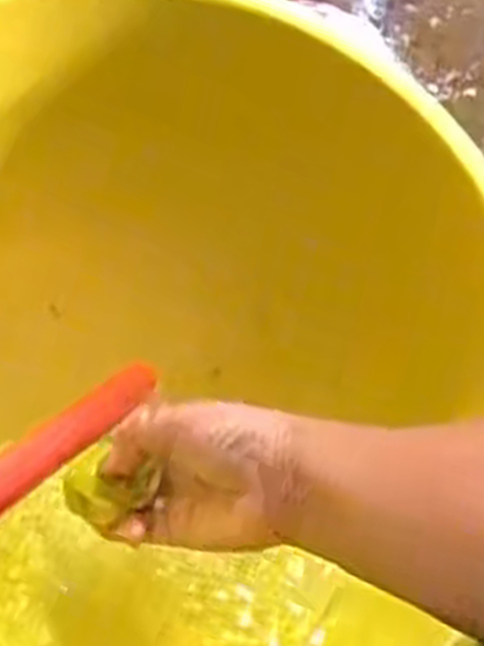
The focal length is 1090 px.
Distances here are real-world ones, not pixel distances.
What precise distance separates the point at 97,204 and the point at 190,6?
0.468 feet

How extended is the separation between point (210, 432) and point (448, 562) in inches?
6.70

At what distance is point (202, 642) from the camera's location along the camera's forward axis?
63.7 cm

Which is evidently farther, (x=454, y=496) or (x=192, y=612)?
(x=192, y=612)

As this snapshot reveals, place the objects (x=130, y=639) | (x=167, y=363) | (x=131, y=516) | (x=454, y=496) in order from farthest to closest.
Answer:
1. (x=167, y=363)
2. (x=130, y=639)
3. (x=131, y=516)
4. (x=454, y=496)

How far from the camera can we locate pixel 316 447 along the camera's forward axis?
0.494 m

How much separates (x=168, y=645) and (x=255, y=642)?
5.0cm

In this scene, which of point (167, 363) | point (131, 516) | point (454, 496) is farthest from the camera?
point (167, 363)

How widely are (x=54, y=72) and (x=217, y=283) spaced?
17.4 cm

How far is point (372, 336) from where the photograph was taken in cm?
70.7

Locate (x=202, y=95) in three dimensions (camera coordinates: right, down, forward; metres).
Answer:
(-0.024, -0.136, 0.647)

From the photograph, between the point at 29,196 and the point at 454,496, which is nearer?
the point at 454,496

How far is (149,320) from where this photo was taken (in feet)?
2.359

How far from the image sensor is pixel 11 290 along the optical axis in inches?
26.88

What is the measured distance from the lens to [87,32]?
61.5 cm

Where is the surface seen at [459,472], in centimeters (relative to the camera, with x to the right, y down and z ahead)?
(8.0, 5.4, 40.4)

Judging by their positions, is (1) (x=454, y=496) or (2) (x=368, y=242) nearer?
(1) (x=454, y=496)

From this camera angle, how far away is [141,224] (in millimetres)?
694

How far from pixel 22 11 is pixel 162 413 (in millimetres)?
237

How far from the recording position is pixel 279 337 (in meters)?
0.720

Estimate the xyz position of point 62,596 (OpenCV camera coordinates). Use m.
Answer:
(-0.103, 0.157, 0.644)

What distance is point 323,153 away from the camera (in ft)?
2.162

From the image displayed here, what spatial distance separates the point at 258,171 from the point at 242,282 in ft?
0.252
